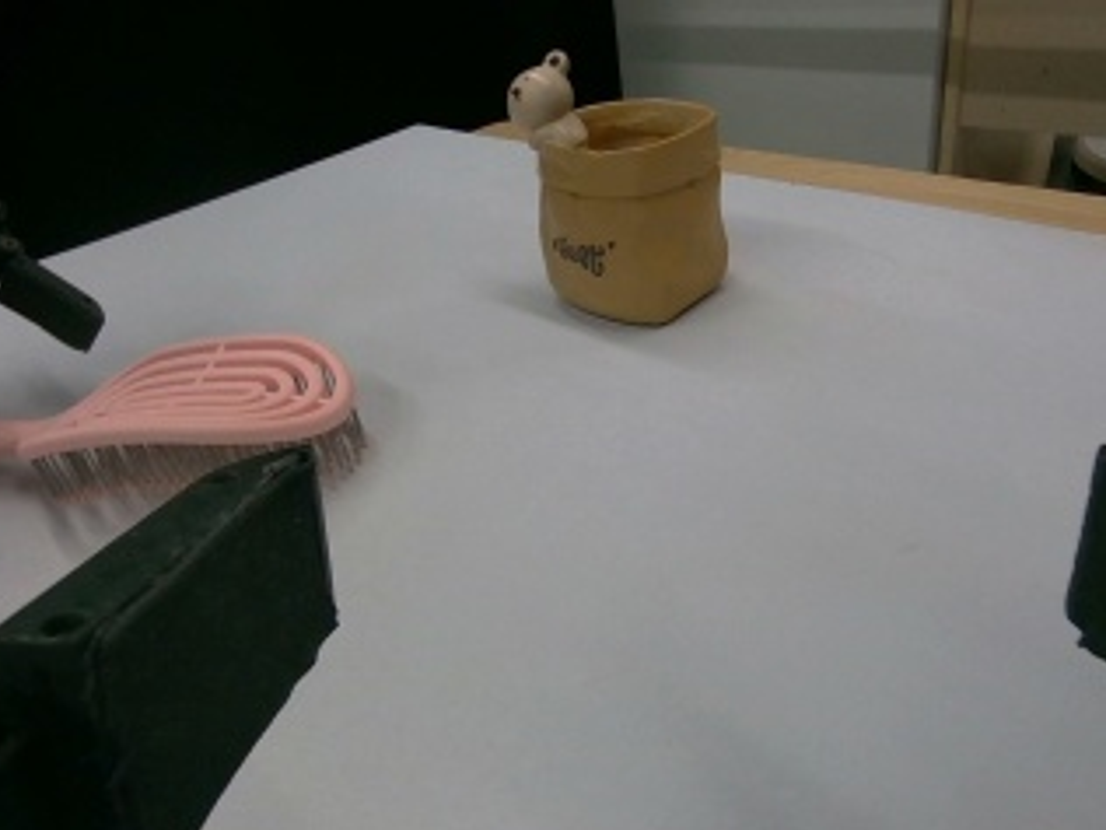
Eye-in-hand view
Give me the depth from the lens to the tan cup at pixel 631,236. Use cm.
Roughly 30.2 cm from the viewpoint.

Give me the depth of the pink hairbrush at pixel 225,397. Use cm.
Roughly 26.6 cm from the viewpoint.

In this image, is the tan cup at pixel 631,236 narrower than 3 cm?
no

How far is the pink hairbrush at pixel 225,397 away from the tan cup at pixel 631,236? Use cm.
It's about 16.1 cm.

